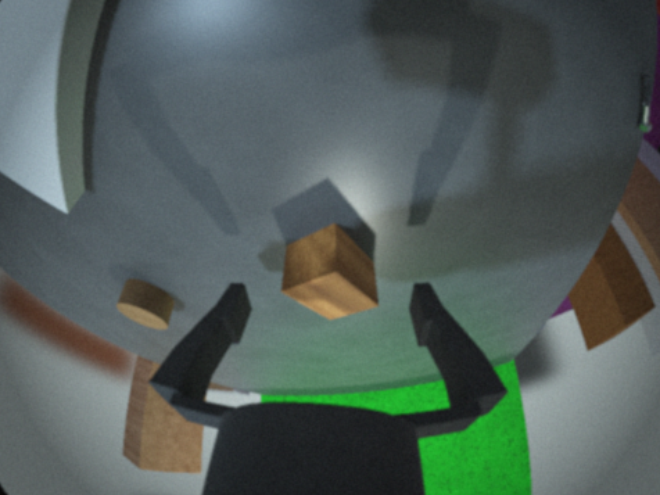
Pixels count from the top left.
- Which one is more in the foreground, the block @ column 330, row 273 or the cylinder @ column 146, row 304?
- The block
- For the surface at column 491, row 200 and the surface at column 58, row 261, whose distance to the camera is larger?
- The surface at column 58, row 261
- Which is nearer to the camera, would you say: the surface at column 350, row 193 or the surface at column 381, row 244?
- The surface at column 350, row 193
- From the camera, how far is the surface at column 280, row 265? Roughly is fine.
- 17 centimetres
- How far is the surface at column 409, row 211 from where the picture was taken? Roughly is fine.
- 13 centimetres
